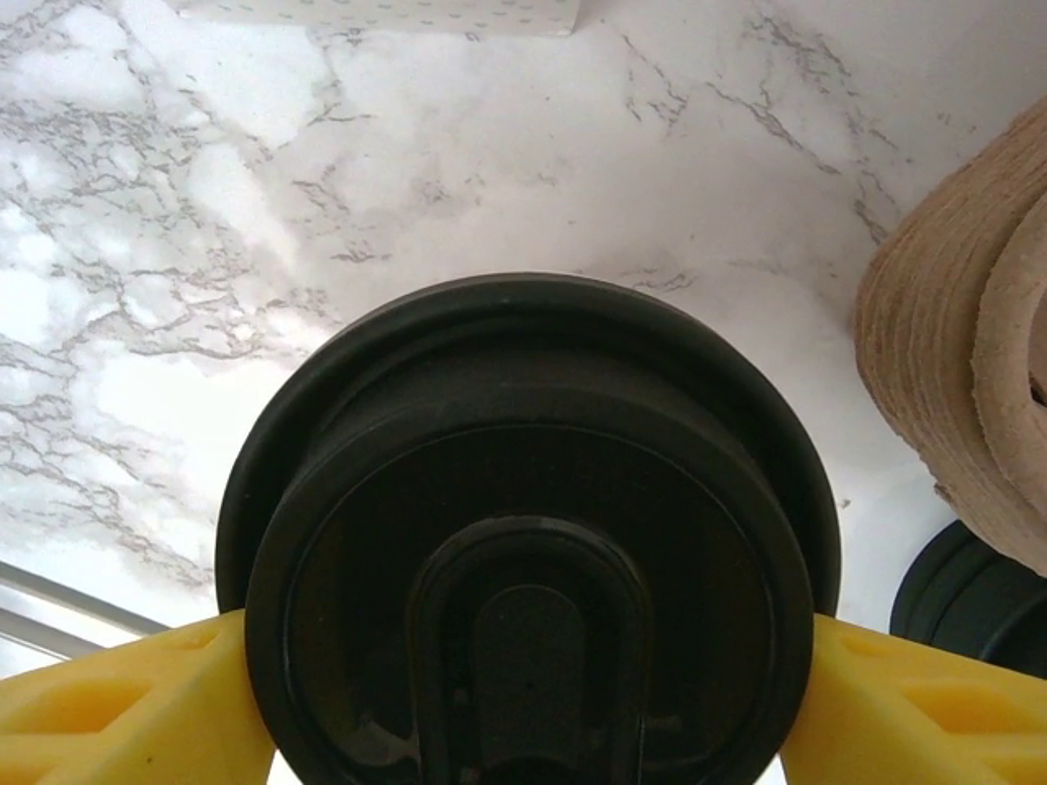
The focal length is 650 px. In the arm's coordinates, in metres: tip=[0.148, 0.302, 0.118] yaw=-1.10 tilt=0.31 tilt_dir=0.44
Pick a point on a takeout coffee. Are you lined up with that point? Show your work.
Takeout coffee: at (532, 540)
Where the gripper would land: (526, 642)
Gap right in the picture ≈ 0.001 m
Gap up in the picture ≈ 0.021 m
Picture right, in the arm's axes = (cos(yaw), sin(yaw)) = (cos(-1.10), sin(-1.10)) = (0.454, -0.891)
Picture up, in the arm's axes = (-sin(yaw), cos(yaw)) = (0.891, 0.454)
Move = gap right * picture right + gap up * picture up = 0.001 * (0.454, -0.891) + 0.021 * (0.891, 0.454) = (0.019, 0.009) m
Goal = tip + move = (0.148, 0.302) + (0.019, 0.009) = (0.167, 0.311) m
Distance to move = sqrt(0.019^2 + 0.009^2) = 0.021 m
Lined up (within 0.02 m)? 0.021 >= 0.02, so no
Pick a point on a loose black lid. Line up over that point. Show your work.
Loose black lid: at (966, 597)
Where the gripper would land: (526, 642)
Gap right in the picture ≈ 0.130 m
Gap up in the picture ≈ -0.037 m (as if seen from straight overhead; perspective puts the point's pixel above the landing spot)
Picture right, in the arm's axes = (cos(yaw), sin(yaw)) = (cos(-1.10), sin(-1.10)) = (0.454, -0.891)
Picture up, in the arm's axes = (-sin(yaw), cos(yaw)) = (0.891, 0.454)
Move = gap right * picture right + gap up * picture up = 0.130 * (0.454, -0.891) + (-0.037) * (0.891, 0.454) = (0.026, -0.133) m
Goal = tip + move = (0.148, 0.302) + (0.026, -0.133) = (0.174, 0.169) m
Distance to move = sqrt(0.026^2 + (-0.133)^2) = 0.136 m
Lined up to begin with (within 0.02 m)? 0.136 >= 0.02, so no
